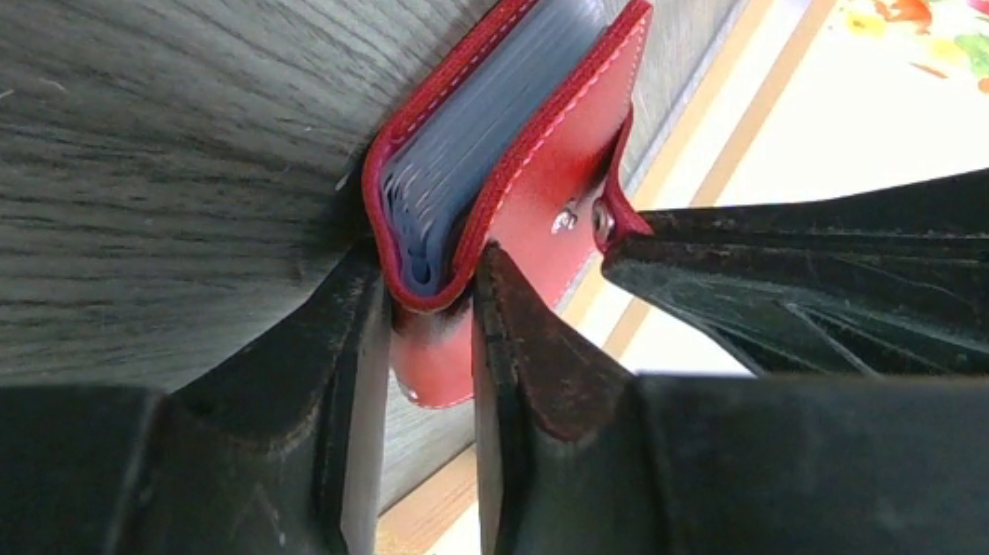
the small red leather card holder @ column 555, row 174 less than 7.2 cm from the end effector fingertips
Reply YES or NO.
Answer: YES
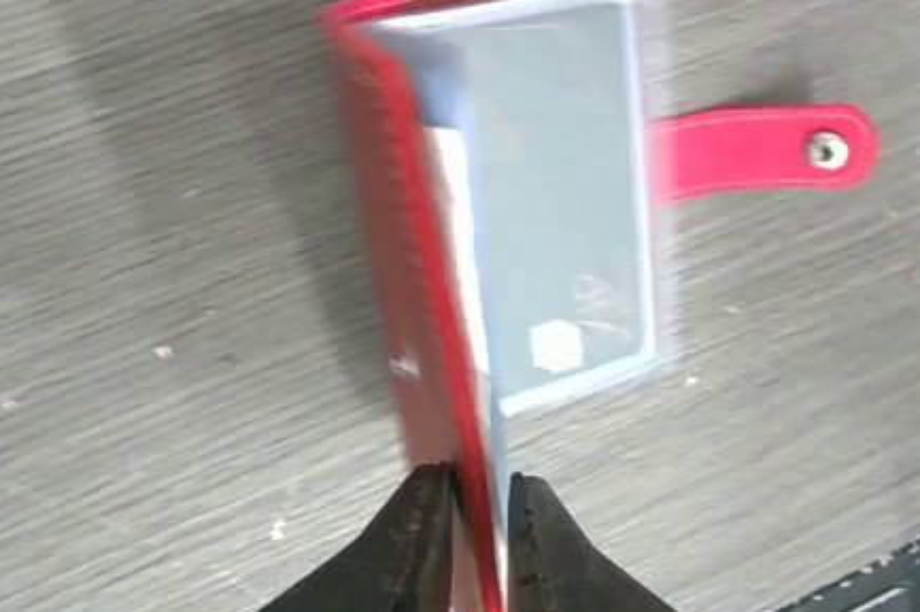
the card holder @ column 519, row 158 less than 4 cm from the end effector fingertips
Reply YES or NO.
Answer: NO
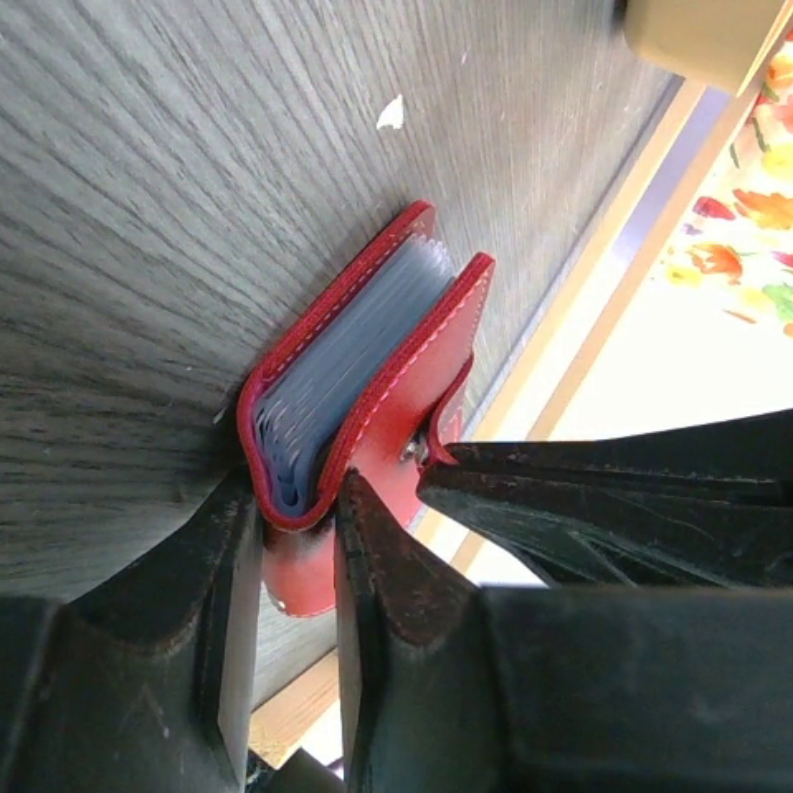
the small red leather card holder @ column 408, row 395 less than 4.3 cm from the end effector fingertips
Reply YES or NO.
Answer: YES
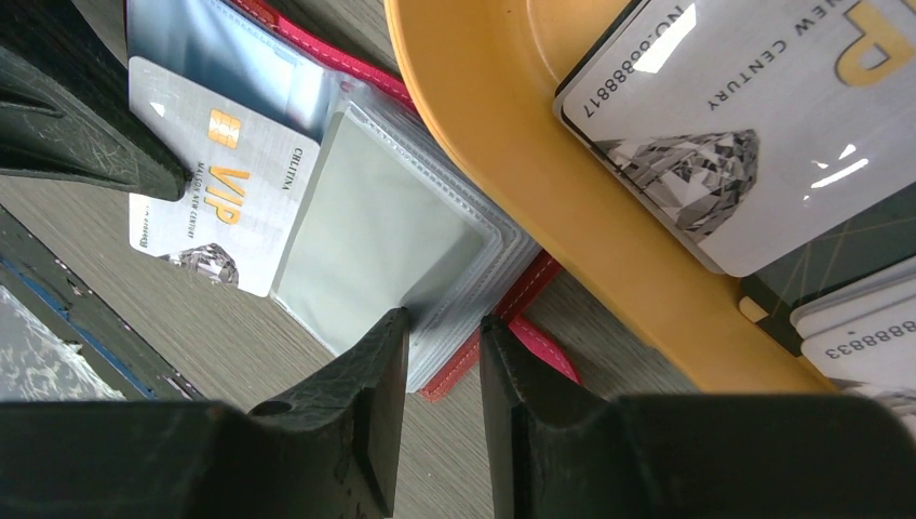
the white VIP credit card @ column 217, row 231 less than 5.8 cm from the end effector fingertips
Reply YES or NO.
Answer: NO
